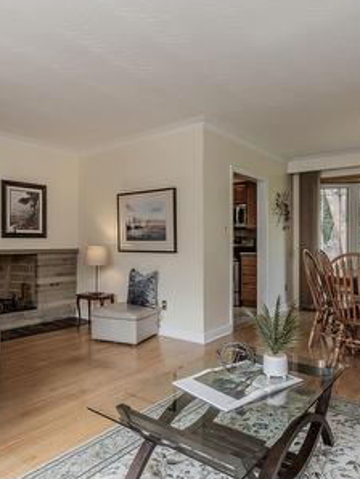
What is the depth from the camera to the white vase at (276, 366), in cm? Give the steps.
Edge pixels: (262, 365), (288, 365)
Physical size across the view ≈ 12.6 cm
Apparent size = 288 - 262 = 26 px
Focal length ≈ 380 px
Distance = focal length × physical size / apparent size = 380 × 12.6 / 26 = 184.2 cm
